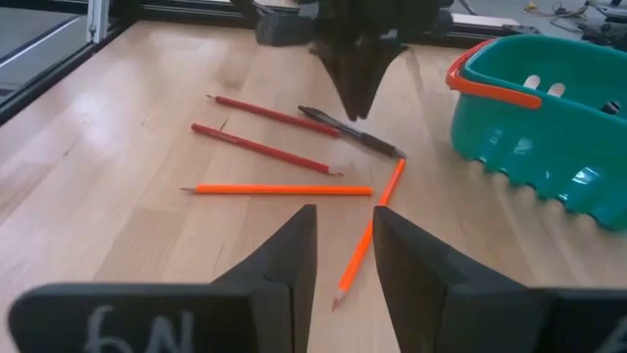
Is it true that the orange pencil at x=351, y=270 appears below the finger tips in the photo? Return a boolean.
true

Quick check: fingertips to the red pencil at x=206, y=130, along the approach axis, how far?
24.5cm

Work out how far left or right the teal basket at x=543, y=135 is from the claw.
18.1cm right

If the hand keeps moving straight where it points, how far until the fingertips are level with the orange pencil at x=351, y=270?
10.3cm

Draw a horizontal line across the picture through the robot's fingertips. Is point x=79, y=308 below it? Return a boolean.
true

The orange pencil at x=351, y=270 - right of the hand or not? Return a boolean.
true

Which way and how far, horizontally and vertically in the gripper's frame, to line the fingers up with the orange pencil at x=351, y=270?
1.7cm right, 9.4cm down

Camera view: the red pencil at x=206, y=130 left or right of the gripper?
left

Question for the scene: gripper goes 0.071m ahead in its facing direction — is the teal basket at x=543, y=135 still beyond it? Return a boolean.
true

